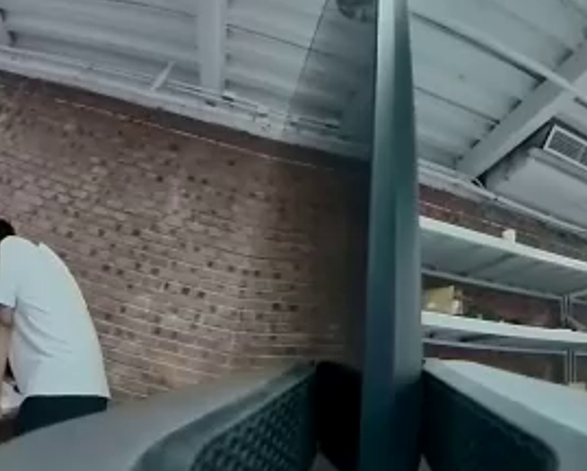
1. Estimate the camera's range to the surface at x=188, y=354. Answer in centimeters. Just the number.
168.3
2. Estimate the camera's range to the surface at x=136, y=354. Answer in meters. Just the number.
1.641
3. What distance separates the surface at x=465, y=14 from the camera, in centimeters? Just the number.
133.1
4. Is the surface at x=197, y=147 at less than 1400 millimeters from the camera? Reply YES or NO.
NO.
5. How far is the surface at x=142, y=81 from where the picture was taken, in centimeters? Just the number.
218.8
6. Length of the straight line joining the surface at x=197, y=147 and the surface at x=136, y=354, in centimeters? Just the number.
126.2
